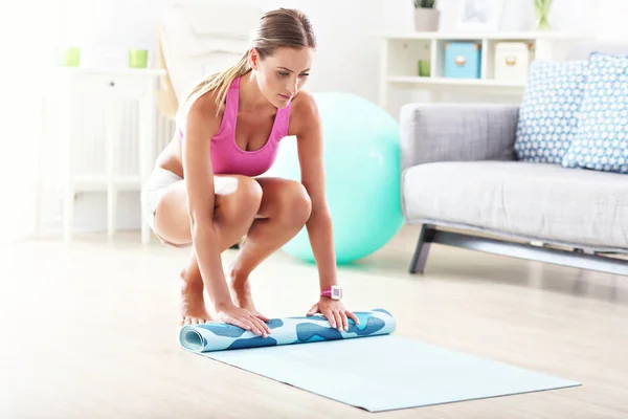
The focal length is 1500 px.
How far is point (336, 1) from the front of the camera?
24.5 ft

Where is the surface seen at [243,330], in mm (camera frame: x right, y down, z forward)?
(-154, 263, 3260)

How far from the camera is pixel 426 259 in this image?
5.11 meters

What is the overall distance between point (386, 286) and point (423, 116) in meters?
0.70

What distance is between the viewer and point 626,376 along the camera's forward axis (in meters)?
3.15

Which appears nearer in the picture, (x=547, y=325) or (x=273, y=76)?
(x=273, y=76)

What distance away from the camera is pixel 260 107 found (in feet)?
11.5

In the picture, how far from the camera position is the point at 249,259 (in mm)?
3678

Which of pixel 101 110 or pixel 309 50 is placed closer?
pixel 309 50

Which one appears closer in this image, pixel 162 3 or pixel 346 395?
pixel 346 395

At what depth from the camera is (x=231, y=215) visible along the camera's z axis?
3477 millimetres

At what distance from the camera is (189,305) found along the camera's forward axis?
144 inches

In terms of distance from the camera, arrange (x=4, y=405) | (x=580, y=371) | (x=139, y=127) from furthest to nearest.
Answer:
(x=139, y=127) → (x=580, y=371) → (x=4, y=405)

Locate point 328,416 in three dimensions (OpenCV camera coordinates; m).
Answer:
(0.02, 0.36, 2.61)

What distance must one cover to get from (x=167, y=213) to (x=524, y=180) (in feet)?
4.31

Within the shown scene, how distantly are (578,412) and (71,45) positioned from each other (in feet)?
13.1

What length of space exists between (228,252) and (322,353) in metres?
2.45

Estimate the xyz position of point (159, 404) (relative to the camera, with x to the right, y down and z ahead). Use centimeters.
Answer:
(-28, 35, 269)

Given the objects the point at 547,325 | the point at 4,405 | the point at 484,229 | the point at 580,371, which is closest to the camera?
the point at 4,405

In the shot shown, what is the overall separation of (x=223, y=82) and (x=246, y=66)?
2.6 inches

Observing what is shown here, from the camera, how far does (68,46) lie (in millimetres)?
6244

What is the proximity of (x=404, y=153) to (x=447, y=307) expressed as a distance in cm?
98

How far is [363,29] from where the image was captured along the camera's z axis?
7.65m
